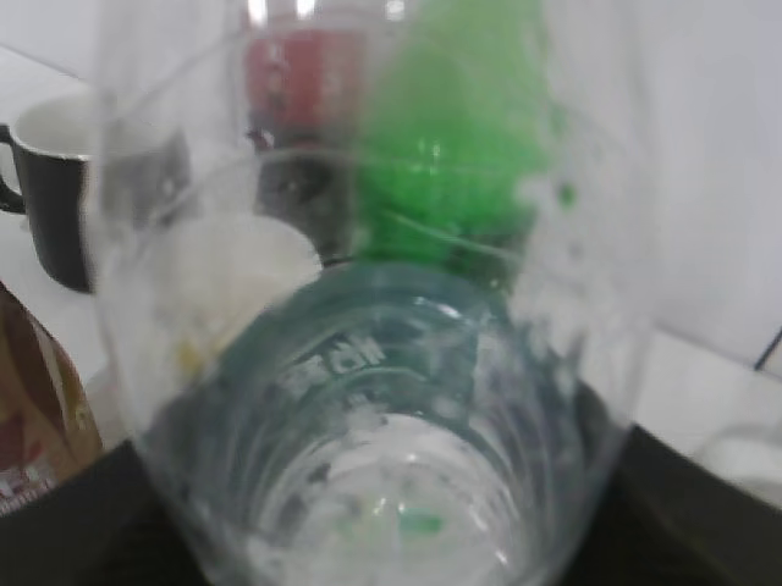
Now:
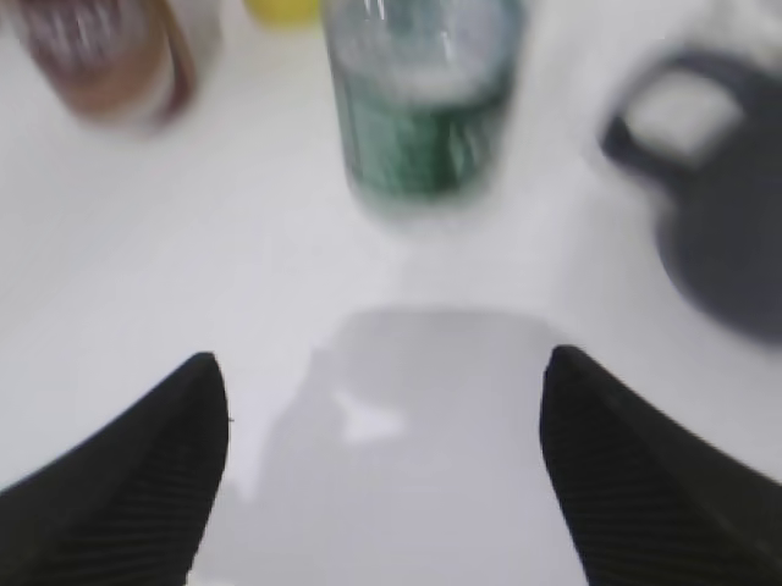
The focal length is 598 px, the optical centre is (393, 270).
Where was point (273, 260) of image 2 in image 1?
out of view
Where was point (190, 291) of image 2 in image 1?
out of view
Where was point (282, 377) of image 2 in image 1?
out of view
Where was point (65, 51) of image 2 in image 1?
out of view
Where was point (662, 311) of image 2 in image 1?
out of view
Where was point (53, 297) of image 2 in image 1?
out of view
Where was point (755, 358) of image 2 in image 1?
out of view
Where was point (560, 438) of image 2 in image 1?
on the gripper
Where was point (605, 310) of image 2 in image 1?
out of view
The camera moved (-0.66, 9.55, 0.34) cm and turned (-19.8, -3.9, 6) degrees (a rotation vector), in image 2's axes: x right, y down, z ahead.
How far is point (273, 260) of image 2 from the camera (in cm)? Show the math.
Match in image 1: out of view, so can't triangulate
Estimated depth: about 21.9 cm
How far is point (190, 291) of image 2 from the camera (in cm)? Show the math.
Match in image 1: out of view, so can't triangulate
Estimated depth: about 21.6 cm
